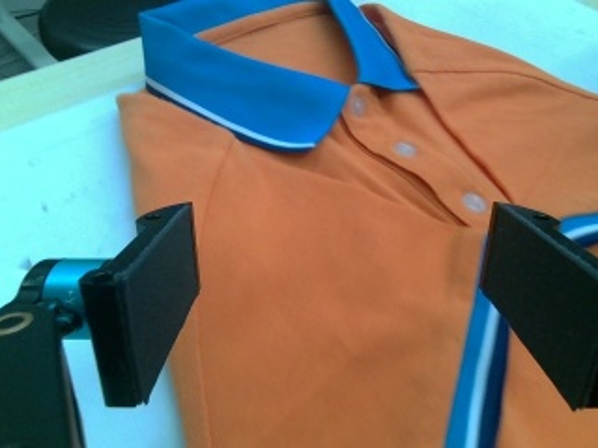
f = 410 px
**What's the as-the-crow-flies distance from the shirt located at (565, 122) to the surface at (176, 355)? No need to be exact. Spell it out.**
Eleven inches.

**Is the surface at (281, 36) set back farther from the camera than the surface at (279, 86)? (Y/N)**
Y.

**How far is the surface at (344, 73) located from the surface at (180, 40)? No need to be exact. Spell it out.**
Four inches.

